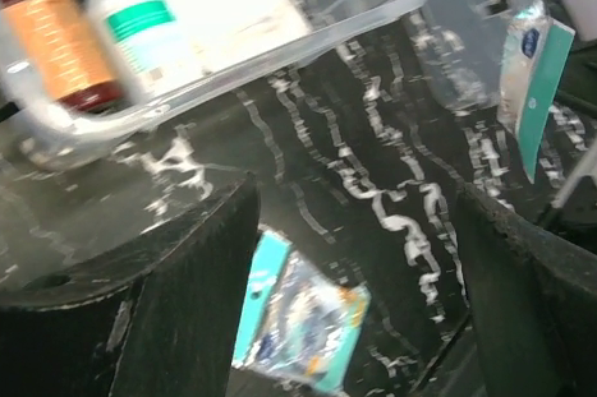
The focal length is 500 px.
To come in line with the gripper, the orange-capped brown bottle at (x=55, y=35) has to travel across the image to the right.
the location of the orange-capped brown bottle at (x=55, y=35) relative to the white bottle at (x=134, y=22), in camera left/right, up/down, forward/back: 0.028 m to the left, 0.011 m down and 0.024 m back
